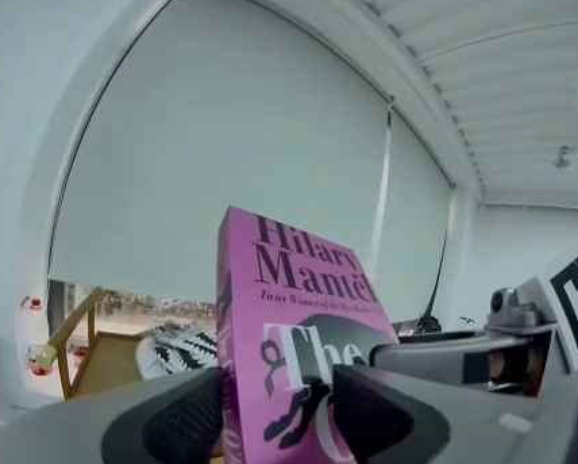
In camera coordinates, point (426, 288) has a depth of 215 centimetres.
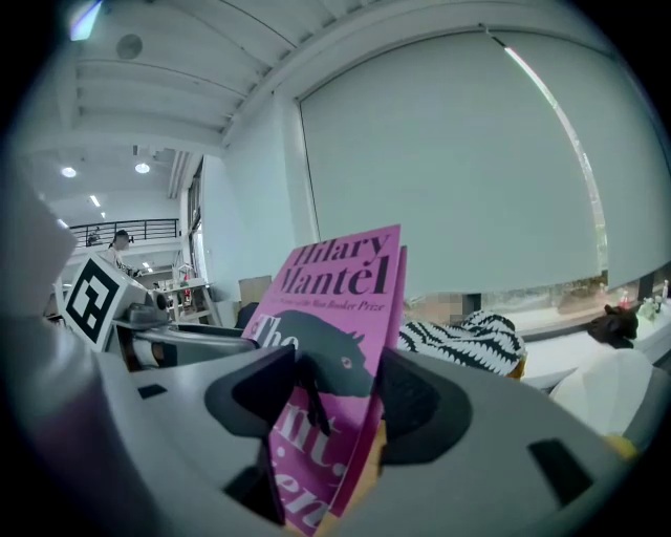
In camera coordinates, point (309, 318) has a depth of 11 centimetres.
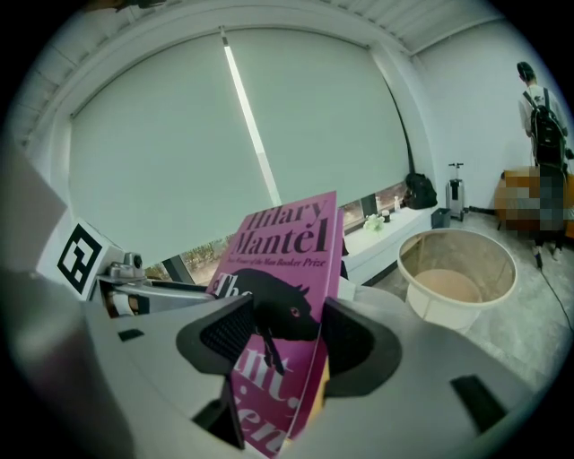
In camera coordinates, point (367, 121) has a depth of 91 centimetres.
